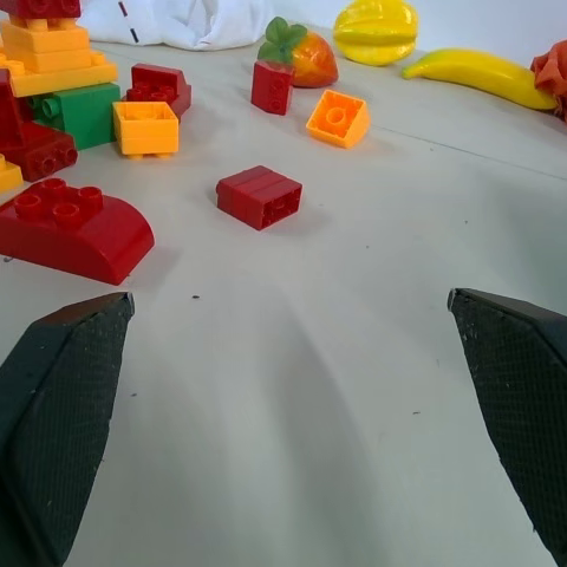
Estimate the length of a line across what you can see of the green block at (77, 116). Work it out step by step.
Actual size ~ 3.3 cm
Endpoints: (72, 89), (84, 149)
Size in the image = sqrt((84 - 72)**2 + (149 - 89)**2) = 61 px
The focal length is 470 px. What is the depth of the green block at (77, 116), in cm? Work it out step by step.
Distance from the camera = focal length * actual size / size in the image = 470 * 3.3 / 61 = 25.4 cm
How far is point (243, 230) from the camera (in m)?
0.220
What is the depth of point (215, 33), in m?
0.492
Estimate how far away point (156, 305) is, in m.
0.172
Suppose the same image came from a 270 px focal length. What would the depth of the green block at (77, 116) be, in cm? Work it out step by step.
Distance from the camera = focal length * actual size / size in the image = 270 * 3.3 / 61 = 14.6 cm
